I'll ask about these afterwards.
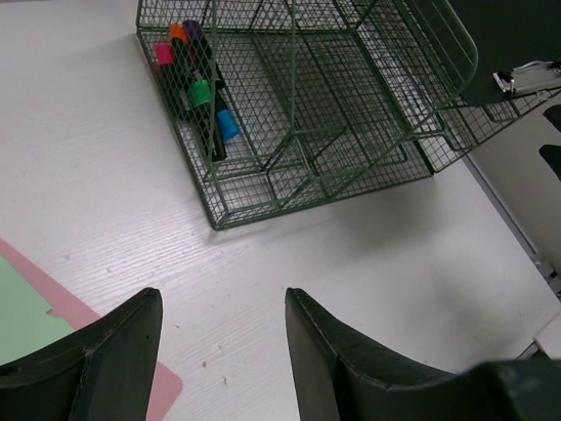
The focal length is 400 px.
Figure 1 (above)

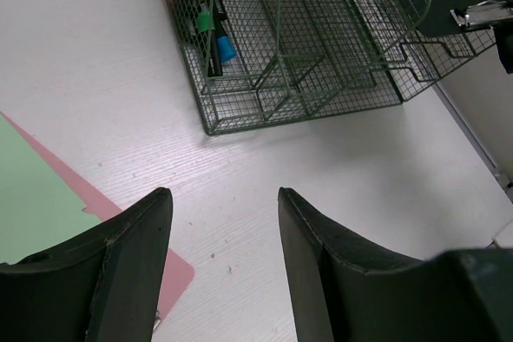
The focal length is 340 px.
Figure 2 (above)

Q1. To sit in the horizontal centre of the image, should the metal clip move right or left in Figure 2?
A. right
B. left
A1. B.

